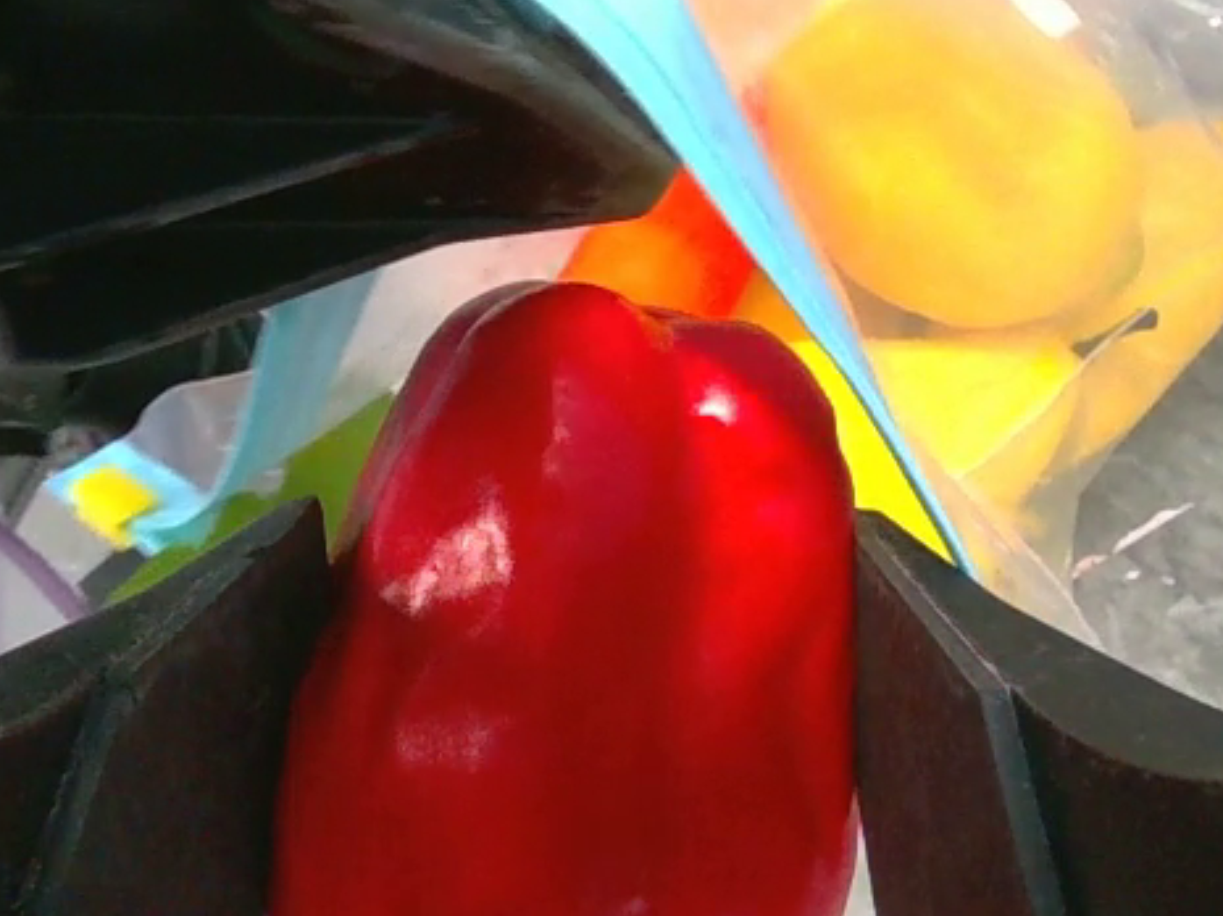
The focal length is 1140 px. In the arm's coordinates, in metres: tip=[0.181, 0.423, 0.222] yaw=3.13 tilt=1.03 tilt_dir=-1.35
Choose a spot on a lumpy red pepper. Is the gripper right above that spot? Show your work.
Lumpy red pepper: at (566, 814)
Going straight down, the gripper lands at: (586, 533)
Offset right in the image ~ 0.010 m
Offset up in the image ~ -0.029 m
Image right, in the arm's axes = (cos(yaw), sin(yaw)) = (cos(3.13), sin(3.13)) = (-1.000, 0.012)
Image up, in the arm's axes = (-sin(yaw), cos(yaw)) = (-0.012, -1.000)
Move = offset right * image right + offset up * image up = 0.010 * (-1.000, 0.012) + (-0.029) * (-0.012, -1.000) = (-0.010, 0.029) m
Target = tip + move = (0.181, 0.423) + (-0.010, 0.029) = (0.171, 0.452) m
Distance to move = sqrt((-0.010)**2 + 0.029**2) = 0.031 m
Lined up (within 0.02 m)? 0.031 >= 0.02, so no
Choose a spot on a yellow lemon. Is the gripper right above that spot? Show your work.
Yellow lemon: at (948, 130)
Going straight down, the gripper lands at: (586, 533)
Offset right in the image ~ 0.040 m
Offset up in the image ~ 0.076 m
Image right, in the arm's axes = (cos(yaw), sin(yaw)) = (cos(3.13), sin(3.13)) = (-1.000, 0.012)
Image up, in the arm's axes = (-sin(yaw), cos(yaw)) = (-0.012, -1.000)
Move = offset right * image right + offset up * image up = 0.040 * (-1.000, 0.012) + 0.076 * (-0.012, -1.000) = (-0.041, -0.076) m
Target = tip + move = (0.181, 0.423) + (-0.041, -0.076) = (0.140, 0.347) m
Distance to move = sqrt((-0.041)**2 + (-0.076)**2) = 0.086 m
Lined up (within 0.02 m)? 0.086 >= 0.02, so no
